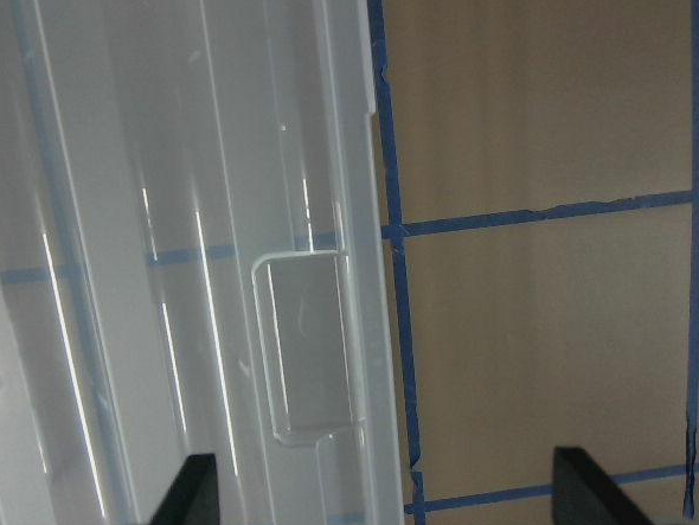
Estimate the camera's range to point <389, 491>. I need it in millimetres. The camera is 258 millimetres from point <389, 491>.
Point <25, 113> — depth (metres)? 0.382 metres from the camera.
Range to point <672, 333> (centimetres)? Close to 45.7 centimetres.
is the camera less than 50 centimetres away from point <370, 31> yes
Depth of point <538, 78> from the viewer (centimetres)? I'd estimate 40.6 centimetres.
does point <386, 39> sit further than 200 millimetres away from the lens yes
